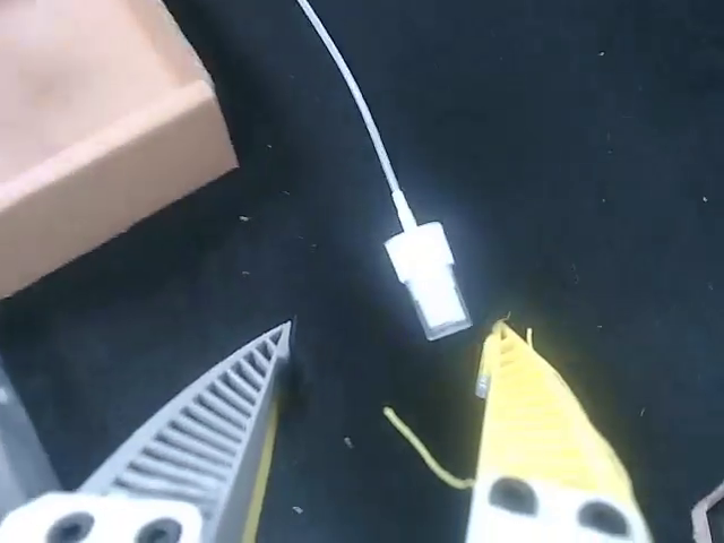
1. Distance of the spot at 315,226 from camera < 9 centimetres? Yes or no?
No
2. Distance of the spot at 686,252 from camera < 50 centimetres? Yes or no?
Yes
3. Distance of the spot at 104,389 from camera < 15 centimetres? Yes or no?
No
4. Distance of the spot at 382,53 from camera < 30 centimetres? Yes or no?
Yes
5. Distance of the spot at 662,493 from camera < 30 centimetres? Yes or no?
Yes
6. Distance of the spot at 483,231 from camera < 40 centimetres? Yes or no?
Yes
